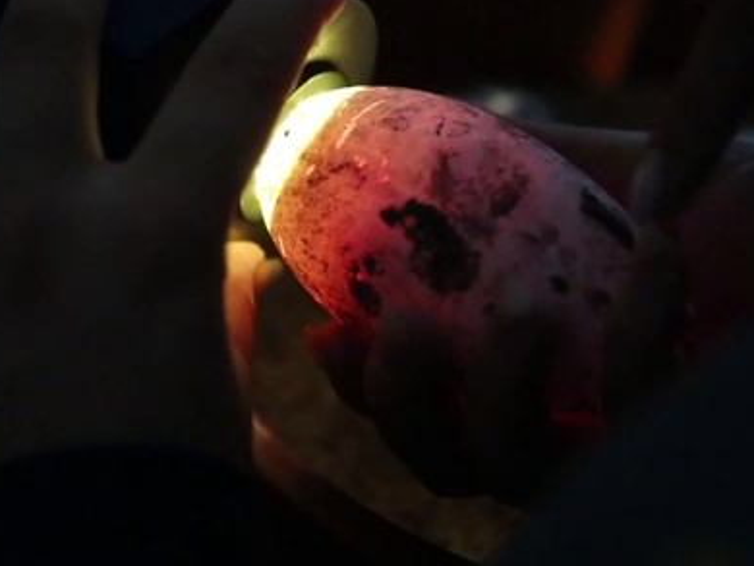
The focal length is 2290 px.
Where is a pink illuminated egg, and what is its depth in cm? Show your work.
Pixel: (443, 223)
Edges: (269, 145), (613, 300)
Apparent span = sqrt((613 - 269)^2 + (300 - 145)^2) = 377 px
Physical span: about 7.5 cm
Depth = focal length * physical span / apparent span = 2290 * 7.5 / 377 = 45.6 cm
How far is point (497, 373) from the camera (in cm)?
43.6
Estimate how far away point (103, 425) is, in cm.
41.9
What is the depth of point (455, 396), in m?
0.464
